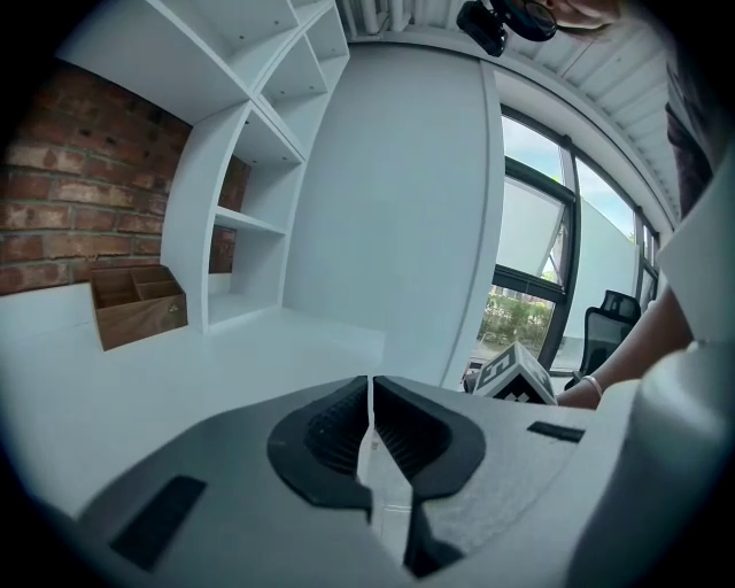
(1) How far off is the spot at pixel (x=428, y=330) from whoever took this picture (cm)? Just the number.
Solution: 82.1
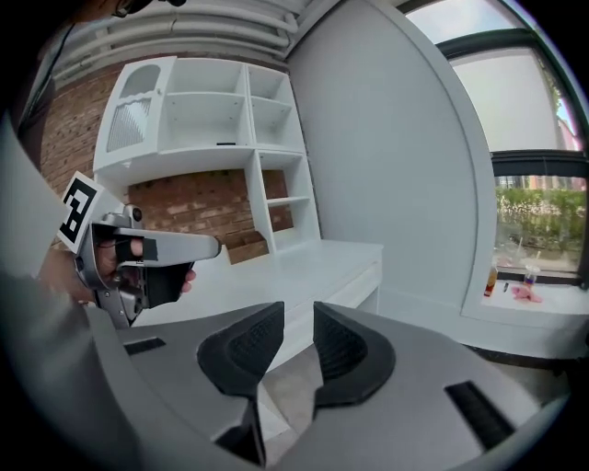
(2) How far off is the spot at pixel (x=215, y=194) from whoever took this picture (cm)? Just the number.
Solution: 75.6
